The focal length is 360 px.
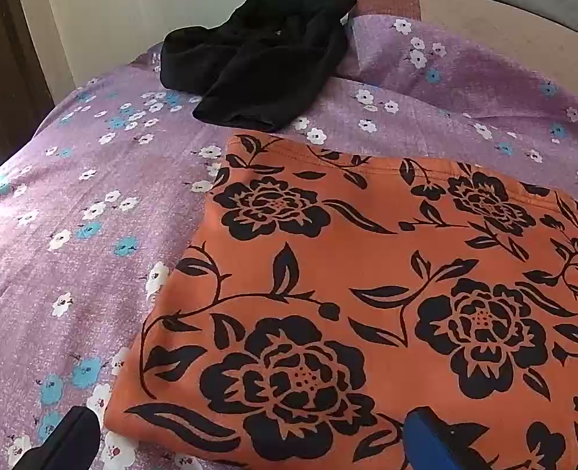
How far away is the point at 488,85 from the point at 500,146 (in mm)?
114

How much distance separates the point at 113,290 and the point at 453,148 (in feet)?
1.186

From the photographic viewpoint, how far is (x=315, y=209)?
230 mm

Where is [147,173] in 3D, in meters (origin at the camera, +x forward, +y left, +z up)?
(0.338, 0.139, 0.066)

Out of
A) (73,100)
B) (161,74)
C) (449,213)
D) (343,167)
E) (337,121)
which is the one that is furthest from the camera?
(73,100)

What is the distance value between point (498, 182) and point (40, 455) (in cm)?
34.0

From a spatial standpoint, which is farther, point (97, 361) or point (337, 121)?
point (337, 121)

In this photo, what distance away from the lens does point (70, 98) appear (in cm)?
57.0

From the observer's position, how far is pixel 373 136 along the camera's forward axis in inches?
15.18

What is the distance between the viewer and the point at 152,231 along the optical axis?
10.26 inches

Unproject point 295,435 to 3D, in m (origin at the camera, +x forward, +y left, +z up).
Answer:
(0.120, -0.004, -0.075)

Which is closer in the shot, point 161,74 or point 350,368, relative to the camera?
point 350,368

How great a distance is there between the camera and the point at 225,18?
2.408 feet

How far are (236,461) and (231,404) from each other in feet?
0.078

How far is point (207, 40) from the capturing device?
0.434 meters

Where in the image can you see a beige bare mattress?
(514, 44)

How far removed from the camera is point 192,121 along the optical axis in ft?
1.386

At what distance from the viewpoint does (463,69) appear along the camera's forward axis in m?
0.421

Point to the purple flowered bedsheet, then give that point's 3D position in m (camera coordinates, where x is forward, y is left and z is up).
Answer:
[28,267], at (0.243, 0.216, -0.017)

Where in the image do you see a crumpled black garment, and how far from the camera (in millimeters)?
(262, 56), 417 millimeters
